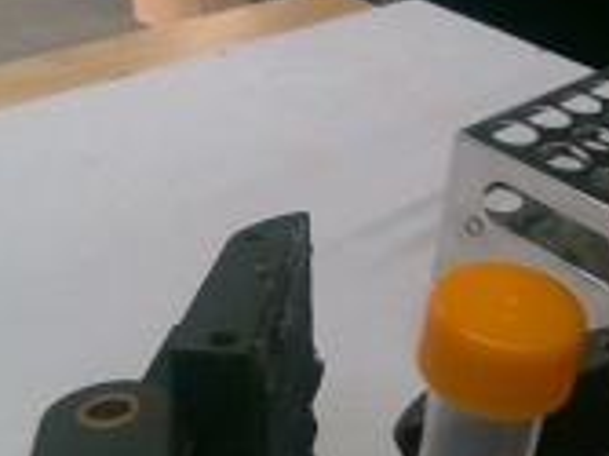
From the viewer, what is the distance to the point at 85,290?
1.096 ft

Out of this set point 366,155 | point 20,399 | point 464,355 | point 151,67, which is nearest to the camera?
point 464,355

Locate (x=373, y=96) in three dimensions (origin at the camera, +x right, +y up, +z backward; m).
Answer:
(0.045, 0.081, -0.497)

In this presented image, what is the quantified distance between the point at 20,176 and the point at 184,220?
8.8cm

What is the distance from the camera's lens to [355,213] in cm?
38.9

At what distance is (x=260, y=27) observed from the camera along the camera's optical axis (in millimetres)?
635

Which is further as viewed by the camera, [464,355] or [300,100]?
[300,100]

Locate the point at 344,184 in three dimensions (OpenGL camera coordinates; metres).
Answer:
(0.022, 0.022, -0.410)

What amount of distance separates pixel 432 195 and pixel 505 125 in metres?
0.096

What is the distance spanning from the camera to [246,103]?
0.479m

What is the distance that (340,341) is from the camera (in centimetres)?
31.3

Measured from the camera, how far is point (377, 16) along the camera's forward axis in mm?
612

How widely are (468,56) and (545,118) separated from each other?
250mm

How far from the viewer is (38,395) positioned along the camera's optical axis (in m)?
0.286

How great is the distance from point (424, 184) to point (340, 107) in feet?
0.310

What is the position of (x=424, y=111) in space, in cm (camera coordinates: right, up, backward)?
(7.4, 7.1, -48.1)

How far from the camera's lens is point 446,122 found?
47.1 centimetres

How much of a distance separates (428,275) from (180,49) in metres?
0.315

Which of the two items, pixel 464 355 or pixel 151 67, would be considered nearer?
pixel 464 355

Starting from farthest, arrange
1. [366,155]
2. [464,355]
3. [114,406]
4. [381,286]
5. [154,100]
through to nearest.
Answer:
[154,100]
[366,155]
[381,286]
[464,355]
[114,406]

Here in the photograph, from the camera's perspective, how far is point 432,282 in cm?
34.5

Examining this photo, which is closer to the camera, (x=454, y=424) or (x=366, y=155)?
(x=454, y=424)

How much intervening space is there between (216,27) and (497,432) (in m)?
0.559
